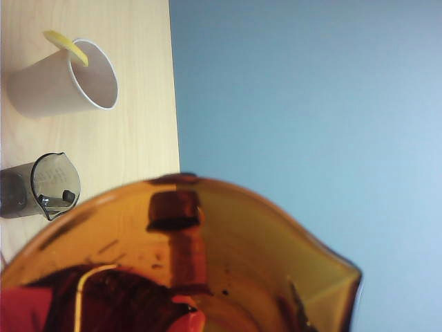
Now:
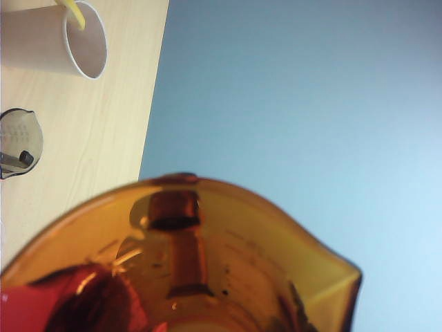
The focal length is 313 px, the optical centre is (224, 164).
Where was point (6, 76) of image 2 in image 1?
[35, 127]
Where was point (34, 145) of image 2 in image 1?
[72, 183]
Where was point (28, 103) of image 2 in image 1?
[61, 146]
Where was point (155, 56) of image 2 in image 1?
[168, 72]
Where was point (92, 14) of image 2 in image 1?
[93, 49]
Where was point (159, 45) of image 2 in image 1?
[170, 60]
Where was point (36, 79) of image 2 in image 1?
[63, 122]
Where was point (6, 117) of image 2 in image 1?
[41, 164]
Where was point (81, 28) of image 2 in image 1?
[86, 65]
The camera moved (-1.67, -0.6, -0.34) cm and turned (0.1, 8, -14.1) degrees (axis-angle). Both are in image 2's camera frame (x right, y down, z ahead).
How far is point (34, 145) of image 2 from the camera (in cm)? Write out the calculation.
In image 1: (72, 183)
Lens distortion: small
With the camera's turn undone = (72, 183) rotated by (-0.1, -8, 14.1) degrees = (14, 139)
Disparity in x = 14 - 34 = -20 px
Pixels from centre = 14 - 224 = -210 px
Depth = (focal length * move right - pixels from centre * move ahead) / disparity = (313 * (-1.67) - (-210) * (-0.34)) / (-20) = (-522.71 - 71.4) / (-20) = -594.11 / (-20) = 29.7 cm
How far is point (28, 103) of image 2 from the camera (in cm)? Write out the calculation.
In image 1: (61, 146)
Lens distortion: small
With the camera's turn undone = (61, 146) rotated by (-0.1, -8, 14.1) degrees = (12, 97)
Disparity in x = 12 - 28 = -16 px
Pixels from centre = 12 - 224 = -212 px
Depth = (focal length * move right - pixels from centre * move ahead) / disparity = (313 * (-1.67) - (-212) * (-0.34)) / (-16) = (-522.71 - 72.08) / (-16) = -594.79 / (-16) = 37.2 cm
